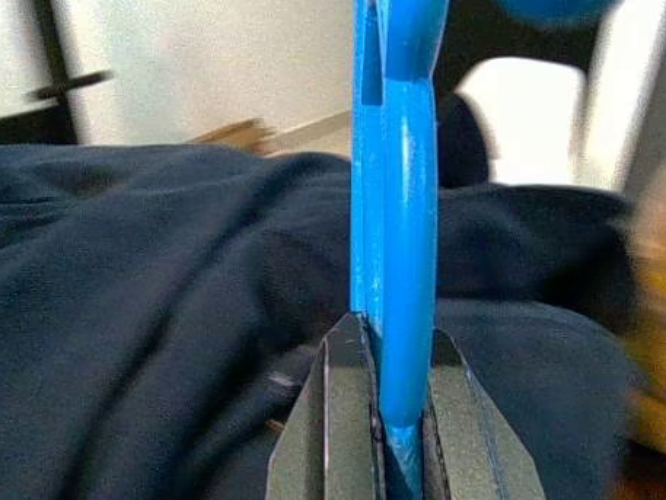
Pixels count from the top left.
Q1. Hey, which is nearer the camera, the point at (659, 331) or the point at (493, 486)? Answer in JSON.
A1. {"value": "point at (493, 486)"}

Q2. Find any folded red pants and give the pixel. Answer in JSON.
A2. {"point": null}

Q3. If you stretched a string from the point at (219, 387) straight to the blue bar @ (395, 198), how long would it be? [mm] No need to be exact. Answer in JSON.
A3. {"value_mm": 110}

